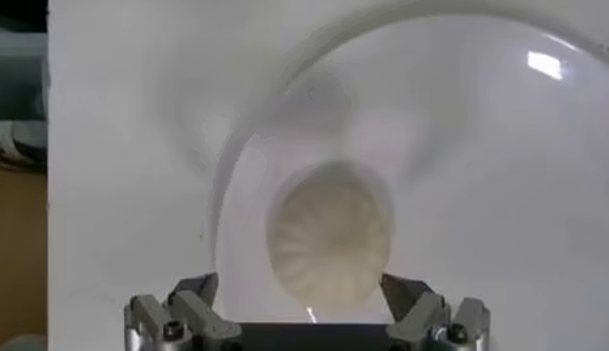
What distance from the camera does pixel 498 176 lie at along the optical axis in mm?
308

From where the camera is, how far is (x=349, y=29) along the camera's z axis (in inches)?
12.11

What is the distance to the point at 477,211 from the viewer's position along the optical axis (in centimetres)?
30.7

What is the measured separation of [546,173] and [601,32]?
10.8cm

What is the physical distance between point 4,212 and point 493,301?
1.165m

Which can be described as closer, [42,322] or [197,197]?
[197,197]

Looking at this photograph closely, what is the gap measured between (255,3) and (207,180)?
131 mm

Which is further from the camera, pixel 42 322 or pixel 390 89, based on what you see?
pixel 42 322

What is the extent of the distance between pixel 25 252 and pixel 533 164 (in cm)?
116.4

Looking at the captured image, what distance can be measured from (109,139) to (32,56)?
2.131 ft

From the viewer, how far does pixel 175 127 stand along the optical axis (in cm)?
30.2

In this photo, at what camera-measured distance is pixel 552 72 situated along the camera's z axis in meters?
0.295

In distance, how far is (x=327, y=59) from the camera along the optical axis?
28.1 centimetres

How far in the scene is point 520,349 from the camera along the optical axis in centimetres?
30.9

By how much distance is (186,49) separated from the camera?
0.995 ft

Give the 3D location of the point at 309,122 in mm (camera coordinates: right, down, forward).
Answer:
(3, -35, 288)

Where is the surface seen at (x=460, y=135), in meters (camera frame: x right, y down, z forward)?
(0.108, -0.028, 0.305)

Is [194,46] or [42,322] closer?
[194,46]

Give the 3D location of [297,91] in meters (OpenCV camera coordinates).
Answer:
(-0.005, -0.055, 0.281)

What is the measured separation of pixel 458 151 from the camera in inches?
12.03

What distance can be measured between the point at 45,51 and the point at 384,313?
806 mm
